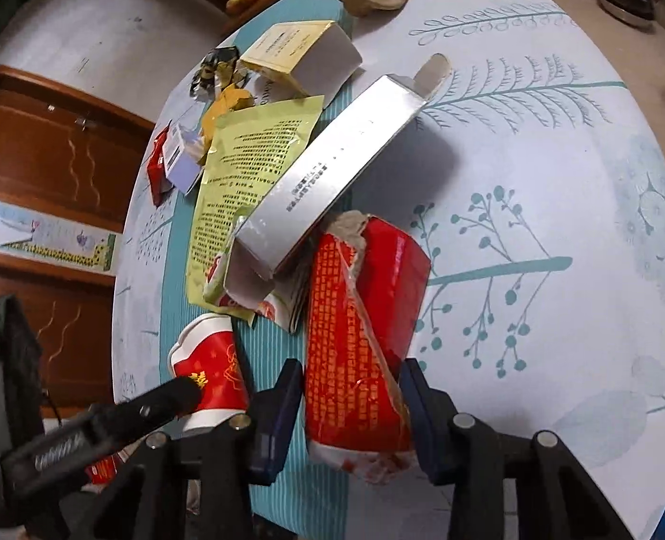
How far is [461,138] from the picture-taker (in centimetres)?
12.7

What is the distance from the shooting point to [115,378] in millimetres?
359

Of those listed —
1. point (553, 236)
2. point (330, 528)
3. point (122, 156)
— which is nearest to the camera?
point (553, 236)

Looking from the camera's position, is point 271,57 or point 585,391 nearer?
point 585,391

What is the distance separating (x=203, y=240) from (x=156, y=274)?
0.160 meters

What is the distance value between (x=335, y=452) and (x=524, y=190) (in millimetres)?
133

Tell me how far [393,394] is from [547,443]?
0.054 meters

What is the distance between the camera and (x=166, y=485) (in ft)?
0.154

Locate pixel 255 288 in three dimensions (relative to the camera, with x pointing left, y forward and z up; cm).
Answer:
(3.9, 14.4, -0.9)

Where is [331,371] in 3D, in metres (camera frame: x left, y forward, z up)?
(0.000, 0.097, -0.035)

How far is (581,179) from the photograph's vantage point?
0.296 feet

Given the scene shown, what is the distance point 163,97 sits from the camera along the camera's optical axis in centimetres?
182.7

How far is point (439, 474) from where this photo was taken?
0.057 m

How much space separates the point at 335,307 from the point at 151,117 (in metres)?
2.558

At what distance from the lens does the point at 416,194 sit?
136 mm

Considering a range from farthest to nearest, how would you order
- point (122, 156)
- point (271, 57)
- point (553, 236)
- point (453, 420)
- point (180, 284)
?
point (122, 156)
point (180, 284)
point (271, 57)
point (553, 236)
point (453, 420)

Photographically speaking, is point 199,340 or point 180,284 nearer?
point 199,340

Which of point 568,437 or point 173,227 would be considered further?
point 173,227

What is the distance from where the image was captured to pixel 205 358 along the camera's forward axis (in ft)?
0.510

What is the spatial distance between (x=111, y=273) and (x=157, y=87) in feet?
5.161

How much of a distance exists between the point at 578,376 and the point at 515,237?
66mm

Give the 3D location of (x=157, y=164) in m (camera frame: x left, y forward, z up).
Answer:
(0.206, 0.279, 0.126)

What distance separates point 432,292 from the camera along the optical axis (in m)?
0.123
